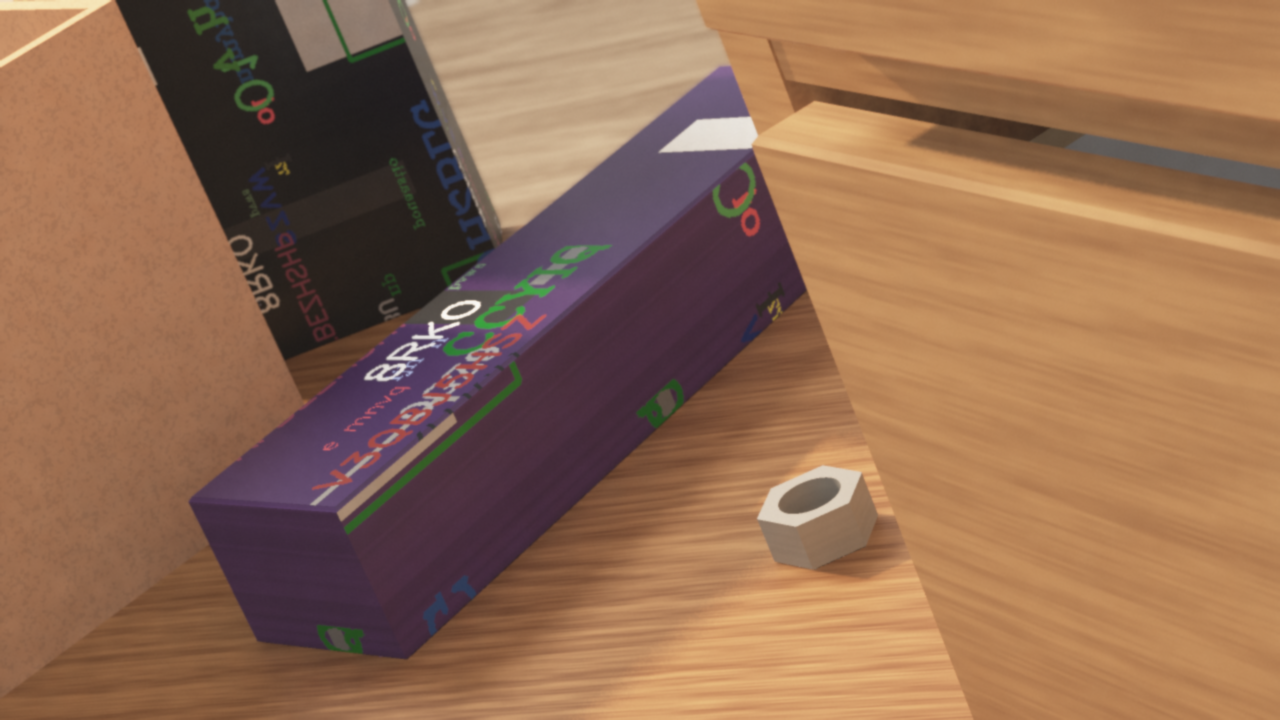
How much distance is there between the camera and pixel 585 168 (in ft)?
10.70

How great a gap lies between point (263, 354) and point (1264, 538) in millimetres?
381

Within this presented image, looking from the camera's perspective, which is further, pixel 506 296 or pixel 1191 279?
pixel 506 296

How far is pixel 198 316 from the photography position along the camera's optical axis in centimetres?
69.0

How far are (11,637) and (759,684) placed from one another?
196mm

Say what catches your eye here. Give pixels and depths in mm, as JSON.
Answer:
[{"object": "nut", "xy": [818, 517], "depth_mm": 578}]

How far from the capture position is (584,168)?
326.3cm

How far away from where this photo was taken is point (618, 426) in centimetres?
65.3

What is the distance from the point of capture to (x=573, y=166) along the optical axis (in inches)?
129.19

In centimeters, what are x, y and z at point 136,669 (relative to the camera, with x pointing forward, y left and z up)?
(65.3, 10.8, -6.6)

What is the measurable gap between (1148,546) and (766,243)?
0.31 metres

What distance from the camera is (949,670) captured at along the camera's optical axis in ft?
1.75

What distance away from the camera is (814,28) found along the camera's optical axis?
384 mm

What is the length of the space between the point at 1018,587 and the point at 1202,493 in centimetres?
5.8

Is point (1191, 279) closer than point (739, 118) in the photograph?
Yes

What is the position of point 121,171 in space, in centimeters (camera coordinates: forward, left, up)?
(67.4, 11.5, 4.2)

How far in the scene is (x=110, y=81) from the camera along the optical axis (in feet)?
2.20

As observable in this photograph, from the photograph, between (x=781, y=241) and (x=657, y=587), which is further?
(x=781, y=241)
